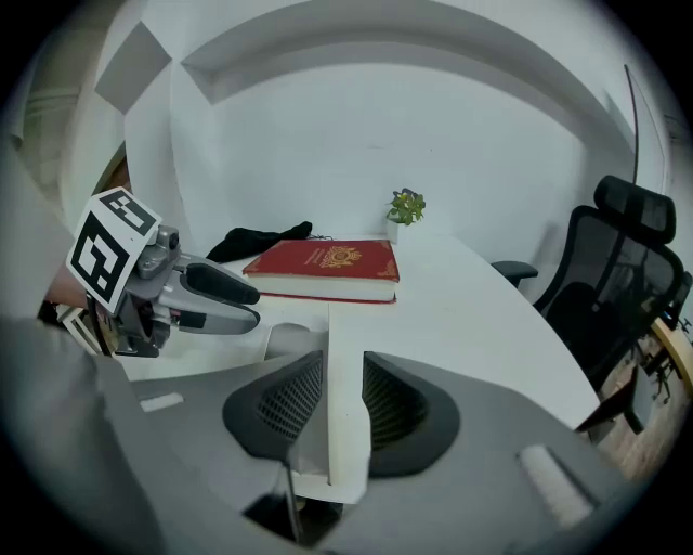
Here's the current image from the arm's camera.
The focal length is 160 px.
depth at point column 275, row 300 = 26.8 centimetres
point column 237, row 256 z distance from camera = 41.7 centimetres
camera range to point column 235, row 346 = 18.6 centimetres
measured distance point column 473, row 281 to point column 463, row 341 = 16.8 centimetres
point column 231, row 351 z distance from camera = 17.8 centimetres
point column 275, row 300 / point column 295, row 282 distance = 5.2 centimetres
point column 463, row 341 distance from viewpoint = 17.6 centimetres
